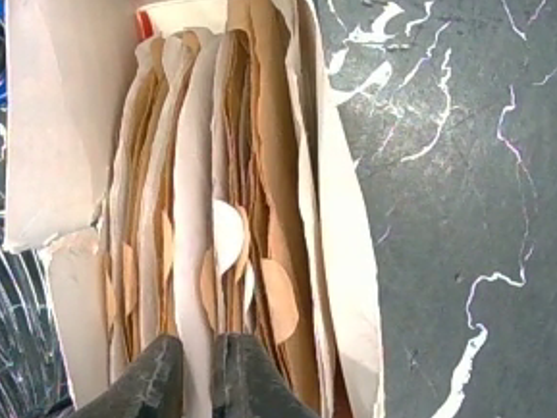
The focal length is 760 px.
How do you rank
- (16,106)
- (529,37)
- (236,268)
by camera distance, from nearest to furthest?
(16,106) < (236,268) < (529,37)

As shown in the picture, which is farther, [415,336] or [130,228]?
[415,336]

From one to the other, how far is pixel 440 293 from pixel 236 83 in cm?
13.1

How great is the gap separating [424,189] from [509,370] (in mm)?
74

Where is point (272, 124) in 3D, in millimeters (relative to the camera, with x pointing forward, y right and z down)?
(171, -1, -19)

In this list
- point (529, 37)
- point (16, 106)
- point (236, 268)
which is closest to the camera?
point (16, 106)

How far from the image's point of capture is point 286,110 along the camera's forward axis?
17.5 centimetres

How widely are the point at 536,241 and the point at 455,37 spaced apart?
7.7 cm

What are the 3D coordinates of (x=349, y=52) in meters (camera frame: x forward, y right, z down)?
(0.266, 0.024, -0.053)

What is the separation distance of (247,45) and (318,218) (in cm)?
5.4

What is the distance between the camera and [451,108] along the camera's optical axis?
0.879 feet

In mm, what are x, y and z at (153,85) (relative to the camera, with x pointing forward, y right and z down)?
(199, -33, -32)

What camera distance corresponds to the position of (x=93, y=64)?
0.174 metres

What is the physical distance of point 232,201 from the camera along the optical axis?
166mm

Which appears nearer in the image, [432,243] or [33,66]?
[33,66]

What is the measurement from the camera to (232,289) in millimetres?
161

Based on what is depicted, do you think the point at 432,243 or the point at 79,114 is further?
the point at 432,243

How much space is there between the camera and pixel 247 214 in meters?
0.164

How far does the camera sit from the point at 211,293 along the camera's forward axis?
0.160 m

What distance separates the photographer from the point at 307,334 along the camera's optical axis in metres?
0.159

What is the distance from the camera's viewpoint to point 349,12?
0.867 feet

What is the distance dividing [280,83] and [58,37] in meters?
0.052

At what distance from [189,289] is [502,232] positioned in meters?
0.151
